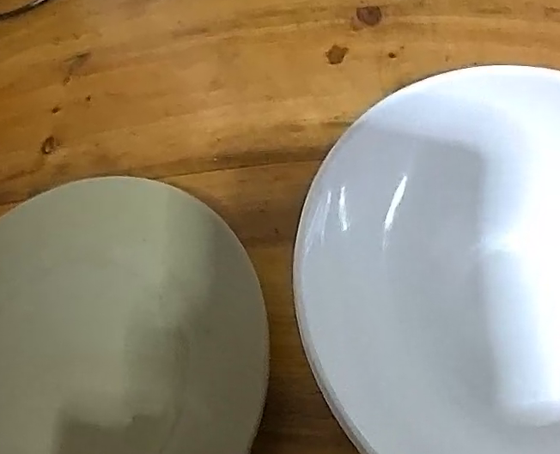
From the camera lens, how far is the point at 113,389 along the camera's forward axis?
0.151 meters

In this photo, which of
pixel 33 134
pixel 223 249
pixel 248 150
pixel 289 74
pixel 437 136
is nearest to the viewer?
pixel 437 136

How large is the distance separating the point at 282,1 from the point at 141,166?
12.5cm

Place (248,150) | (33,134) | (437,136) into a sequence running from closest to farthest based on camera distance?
(437,136) → (248,150) → (33,134)

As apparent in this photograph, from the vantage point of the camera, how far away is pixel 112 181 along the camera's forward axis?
18.5 cm

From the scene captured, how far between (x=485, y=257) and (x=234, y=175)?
0.341 ft

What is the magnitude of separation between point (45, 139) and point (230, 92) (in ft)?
0.311

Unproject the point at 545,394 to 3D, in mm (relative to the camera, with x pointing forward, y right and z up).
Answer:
(119, 70, -39)

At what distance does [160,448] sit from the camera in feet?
0.442

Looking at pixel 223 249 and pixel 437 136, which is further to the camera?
pixel 223 249

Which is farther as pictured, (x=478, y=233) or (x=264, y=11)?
(x=264, y=11)

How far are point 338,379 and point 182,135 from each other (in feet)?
0.511

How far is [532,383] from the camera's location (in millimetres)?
121

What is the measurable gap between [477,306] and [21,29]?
13.72 inches

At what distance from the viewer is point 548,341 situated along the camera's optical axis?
12.5 centimetres

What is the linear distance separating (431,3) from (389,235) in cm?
18.3

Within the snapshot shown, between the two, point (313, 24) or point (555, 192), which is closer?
point (555, 192)

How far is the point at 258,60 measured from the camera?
23.9 cm

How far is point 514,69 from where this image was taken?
0.121 meters

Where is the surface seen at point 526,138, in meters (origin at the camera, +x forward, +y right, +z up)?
(0.120, 0.061, 0.024)

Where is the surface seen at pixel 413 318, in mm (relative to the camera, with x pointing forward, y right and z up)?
(111, 29, -19)

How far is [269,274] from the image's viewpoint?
17.3 cm

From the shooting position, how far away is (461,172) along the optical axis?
0.396 ft
